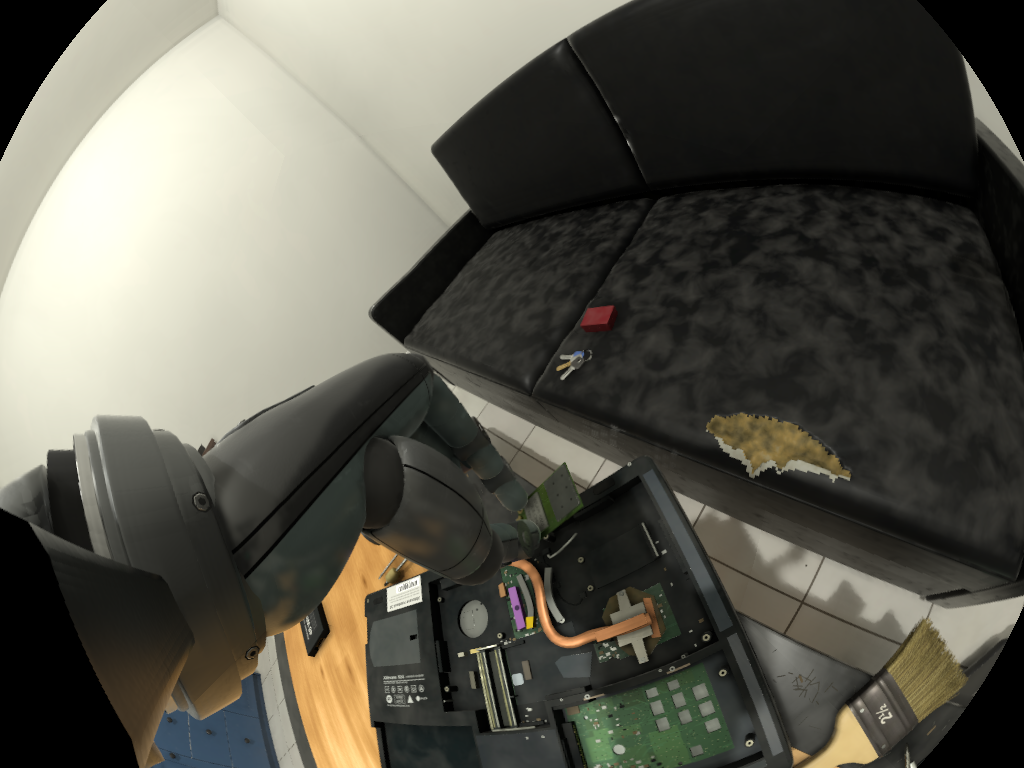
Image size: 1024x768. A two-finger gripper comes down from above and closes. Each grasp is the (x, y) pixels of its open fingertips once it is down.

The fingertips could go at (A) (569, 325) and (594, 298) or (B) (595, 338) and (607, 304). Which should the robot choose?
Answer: B

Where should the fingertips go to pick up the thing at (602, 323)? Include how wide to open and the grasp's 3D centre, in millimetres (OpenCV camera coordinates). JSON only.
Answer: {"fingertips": [[578, 330], [621, 319]], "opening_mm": 85, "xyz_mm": [154, -104, 575]}

